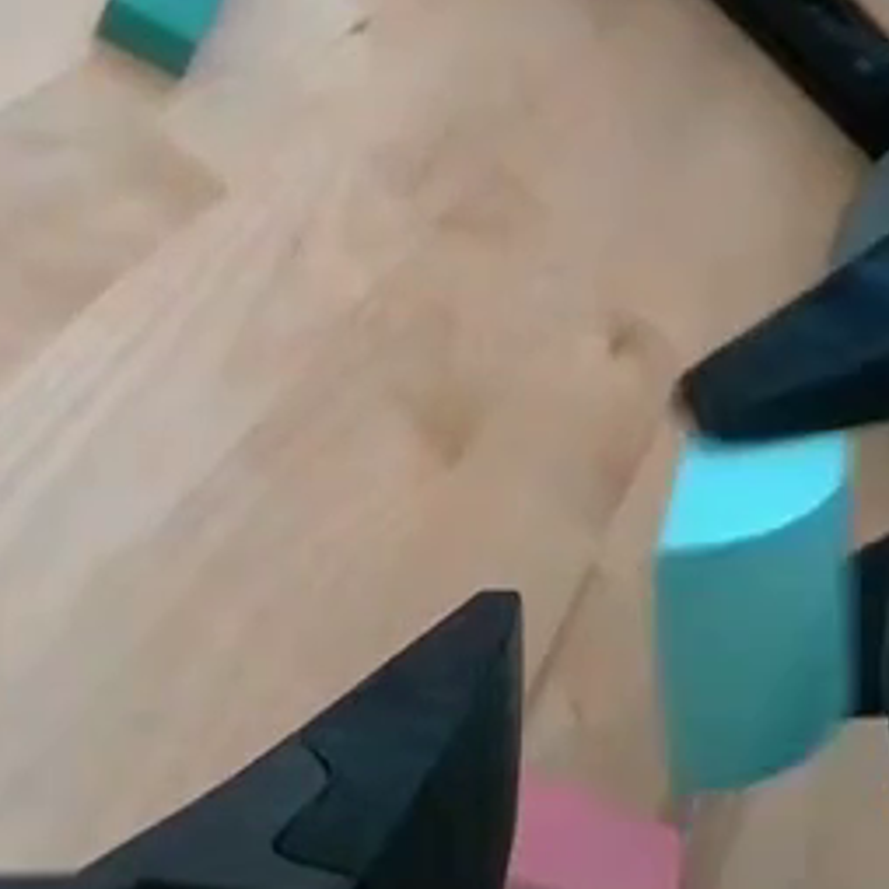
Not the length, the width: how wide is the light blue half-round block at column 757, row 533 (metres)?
0.020 m
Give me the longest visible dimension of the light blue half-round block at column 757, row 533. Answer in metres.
0.034 m
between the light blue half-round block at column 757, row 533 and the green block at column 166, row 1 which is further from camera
The green block
